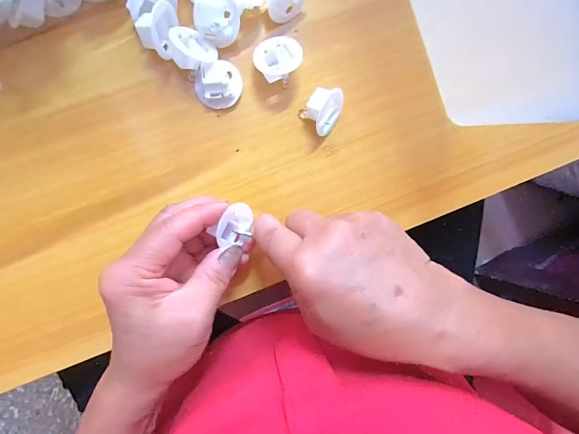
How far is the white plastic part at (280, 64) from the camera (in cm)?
24.5
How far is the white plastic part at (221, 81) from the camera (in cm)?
24.4
